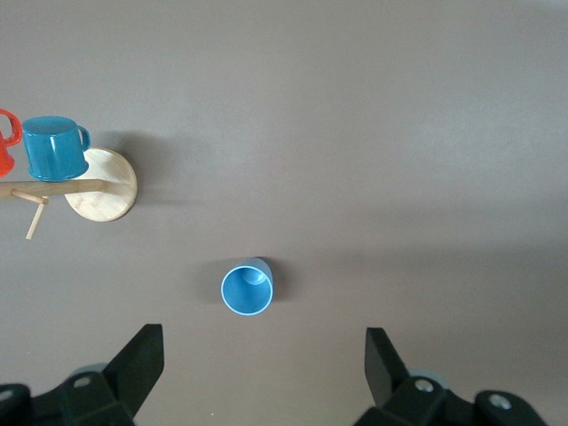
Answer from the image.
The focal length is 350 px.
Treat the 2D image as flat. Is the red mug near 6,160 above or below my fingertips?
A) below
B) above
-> B
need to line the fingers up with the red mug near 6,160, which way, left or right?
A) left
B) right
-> A
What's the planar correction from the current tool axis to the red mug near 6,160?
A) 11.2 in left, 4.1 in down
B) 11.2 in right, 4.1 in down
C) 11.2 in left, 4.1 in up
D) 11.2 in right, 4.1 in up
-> C
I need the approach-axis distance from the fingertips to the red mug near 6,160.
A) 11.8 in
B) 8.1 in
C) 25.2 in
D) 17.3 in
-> B
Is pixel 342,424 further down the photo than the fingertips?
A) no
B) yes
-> B
